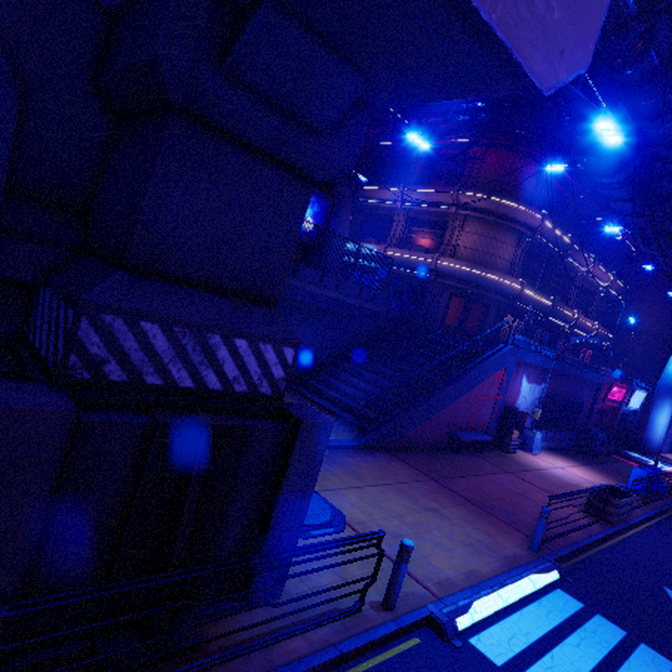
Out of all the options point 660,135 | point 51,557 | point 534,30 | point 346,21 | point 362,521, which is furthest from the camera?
point 660,135

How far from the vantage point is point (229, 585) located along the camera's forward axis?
6757mm

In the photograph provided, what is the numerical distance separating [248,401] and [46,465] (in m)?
2.53

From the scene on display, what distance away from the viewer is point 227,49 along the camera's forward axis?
17.2 feet

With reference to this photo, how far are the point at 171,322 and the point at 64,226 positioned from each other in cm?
240

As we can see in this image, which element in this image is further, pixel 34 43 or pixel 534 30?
pixel 34 43

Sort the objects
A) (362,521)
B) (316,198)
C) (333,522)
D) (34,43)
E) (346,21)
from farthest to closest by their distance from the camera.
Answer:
1. (316,198)
2. (362,521)
3. (333,522)
4. (34,43)
5. (346,21)

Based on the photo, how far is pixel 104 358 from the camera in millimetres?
5398

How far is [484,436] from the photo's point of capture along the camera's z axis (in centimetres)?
1931

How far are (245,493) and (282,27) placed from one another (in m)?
5.66

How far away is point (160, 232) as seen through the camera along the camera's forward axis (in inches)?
222

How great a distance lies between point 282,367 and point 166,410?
173cm

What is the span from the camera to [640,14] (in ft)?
27.8

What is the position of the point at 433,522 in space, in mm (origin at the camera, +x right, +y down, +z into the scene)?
(2363, 4398, 11393)

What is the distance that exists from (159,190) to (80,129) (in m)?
2.23

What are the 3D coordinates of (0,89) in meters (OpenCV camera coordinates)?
(-3.91, -2.91, 5.73)

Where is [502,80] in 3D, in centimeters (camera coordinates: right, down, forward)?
(181, -277, 486)

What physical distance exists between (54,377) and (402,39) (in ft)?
16.5

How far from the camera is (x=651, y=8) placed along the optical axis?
8317mm

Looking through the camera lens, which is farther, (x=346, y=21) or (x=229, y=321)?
(x=229, y=321)

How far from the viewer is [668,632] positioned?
31.9 feet

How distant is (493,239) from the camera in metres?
29.6

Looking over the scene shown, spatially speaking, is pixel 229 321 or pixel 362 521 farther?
pixel 362 521
